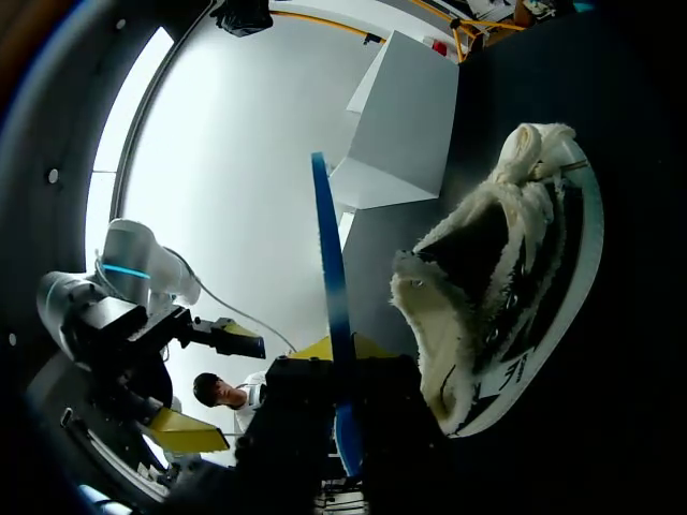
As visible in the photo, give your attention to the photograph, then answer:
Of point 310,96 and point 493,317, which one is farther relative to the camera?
point 310,96

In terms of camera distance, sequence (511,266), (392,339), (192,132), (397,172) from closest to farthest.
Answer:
(511,266) < (397,172) < (392,339) < (192,132)

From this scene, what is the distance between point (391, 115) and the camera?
0.840 ft

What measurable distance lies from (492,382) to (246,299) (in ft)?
5.425

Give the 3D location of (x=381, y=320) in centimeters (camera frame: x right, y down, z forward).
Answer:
(5.9, 10.6, 35.8)

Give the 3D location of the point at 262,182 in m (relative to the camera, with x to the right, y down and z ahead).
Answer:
(-0.545, -0.478, 1.359)

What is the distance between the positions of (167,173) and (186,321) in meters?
1.669

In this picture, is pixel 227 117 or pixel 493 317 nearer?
pixel 493 317

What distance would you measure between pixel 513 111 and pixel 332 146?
54.08 inches

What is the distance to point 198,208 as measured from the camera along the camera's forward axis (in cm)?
130.1

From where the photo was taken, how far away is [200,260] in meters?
1.382

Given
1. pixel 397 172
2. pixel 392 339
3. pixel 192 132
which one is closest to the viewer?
pixel 397 172

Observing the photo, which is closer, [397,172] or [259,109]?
[397,172]

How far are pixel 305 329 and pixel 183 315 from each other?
1600 millimetres

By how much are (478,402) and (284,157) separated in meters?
1.527

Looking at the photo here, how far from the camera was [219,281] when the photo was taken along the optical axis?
56.86 inches

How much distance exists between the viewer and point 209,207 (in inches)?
51.87

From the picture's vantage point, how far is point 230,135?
4.026ft

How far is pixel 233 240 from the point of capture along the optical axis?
140.5 centimetres

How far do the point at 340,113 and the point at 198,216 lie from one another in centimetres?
121.3

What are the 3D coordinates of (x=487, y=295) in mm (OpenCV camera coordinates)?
(60, 17, 81)

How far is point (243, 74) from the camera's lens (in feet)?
3.642

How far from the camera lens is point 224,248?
1403mm
